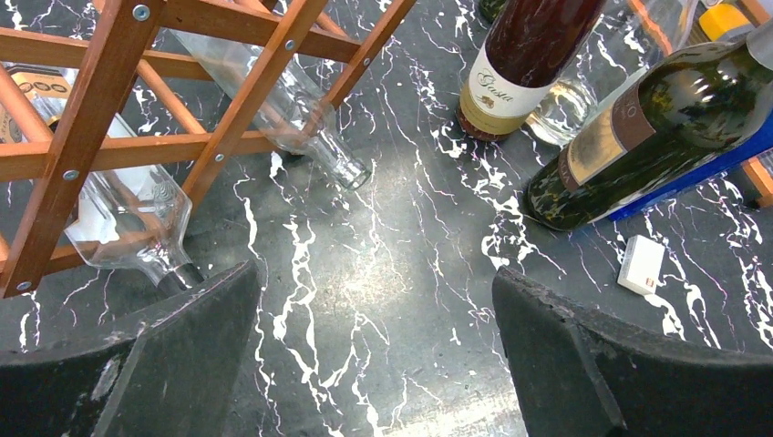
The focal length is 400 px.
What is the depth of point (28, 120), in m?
0.22
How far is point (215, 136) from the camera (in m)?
0.29
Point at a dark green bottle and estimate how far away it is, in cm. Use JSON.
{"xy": [696, 106], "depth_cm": 23.7}
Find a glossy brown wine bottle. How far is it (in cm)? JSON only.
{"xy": [541, 27], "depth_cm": 30.0}
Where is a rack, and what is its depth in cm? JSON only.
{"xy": [55, 159], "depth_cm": 20.7}
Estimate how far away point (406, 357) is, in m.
0.36
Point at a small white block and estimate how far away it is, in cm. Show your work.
Pixel: (643, 259)
Edge pixels: (634, 292), (648, 239)
Span in pixels = √((648 − 634)² + (292 − 239)²) = 55 px
Actual span ≈ 5.9 cm
Distance = focal length × actual span ÷ span in pixels = 400 × 5.9 ÷ 55 = 42.9 cm
